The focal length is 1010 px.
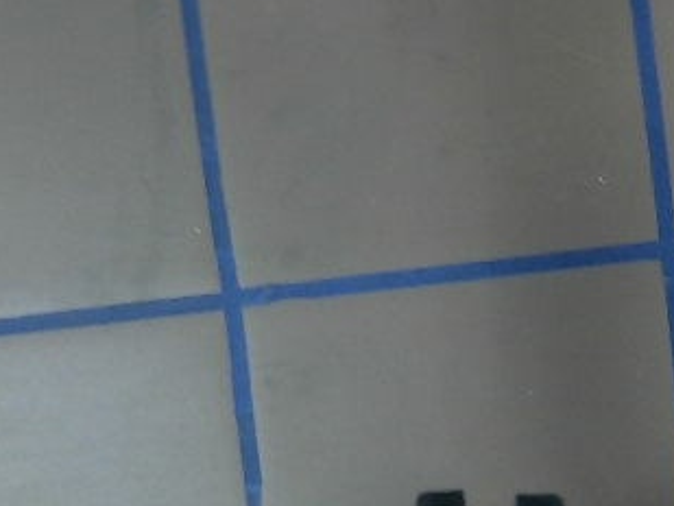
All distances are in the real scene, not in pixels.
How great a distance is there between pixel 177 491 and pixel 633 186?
0.982ft

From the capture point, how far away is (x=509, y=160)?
1.761ft

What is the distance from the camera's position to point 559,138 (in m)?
0.533

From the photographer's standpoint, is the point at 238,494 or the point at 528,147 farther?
the point at 238,494

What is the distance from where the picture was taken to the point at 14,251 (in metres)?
0.569

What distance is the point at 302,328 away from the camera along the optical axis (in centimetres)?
55.8

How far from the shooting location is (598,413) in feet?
1.795

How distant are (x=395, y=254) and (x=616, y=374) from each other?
136 mm

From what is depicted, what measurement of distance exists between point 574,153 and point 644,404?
0.141 m

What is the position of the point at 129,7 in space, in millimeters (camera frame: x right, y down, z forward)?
(-111, -132, 547)

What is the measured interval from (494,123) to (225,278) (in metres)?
0.168

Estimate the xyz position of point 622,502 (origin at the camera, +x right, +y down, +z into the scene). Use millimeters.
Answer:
(156, 136, 551)

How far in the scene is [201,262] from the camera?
55.9 centimetres

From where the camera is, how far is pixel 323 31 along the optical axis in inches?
21.21

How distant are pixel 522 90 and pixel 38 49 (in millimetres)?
261

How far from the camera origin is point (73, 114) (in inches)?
21.92

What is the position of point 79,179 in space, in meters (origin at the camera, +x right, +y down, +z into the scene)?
(-0.139, -0.040, 0.561)

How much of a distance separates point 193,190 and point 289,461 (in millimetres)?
157

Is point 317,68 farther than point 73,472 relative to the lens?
No

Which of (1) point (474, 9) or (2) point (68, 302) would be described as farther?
(2) point (68, 302)

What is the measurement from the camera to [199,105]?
55.0 cm
